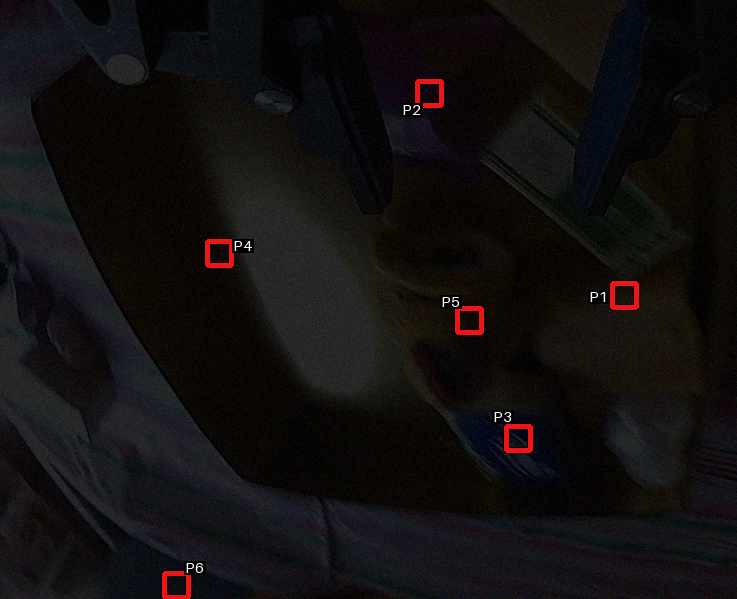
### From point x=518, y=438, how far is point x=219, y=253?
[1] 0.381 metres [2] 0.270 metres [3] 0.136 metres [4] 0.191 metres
[4]

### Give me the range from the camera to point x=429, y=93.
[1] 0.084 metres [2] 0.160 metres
[2]

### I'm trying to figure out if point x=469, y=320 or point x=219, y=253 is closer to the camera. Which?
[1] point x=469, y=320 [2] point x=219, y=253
[1]

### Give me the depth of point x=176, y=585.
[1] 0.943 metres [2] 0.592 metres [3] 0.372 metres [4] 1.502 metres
[1]

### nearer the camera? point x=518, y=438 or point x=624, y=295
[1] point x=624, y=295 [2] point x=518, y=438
[1]

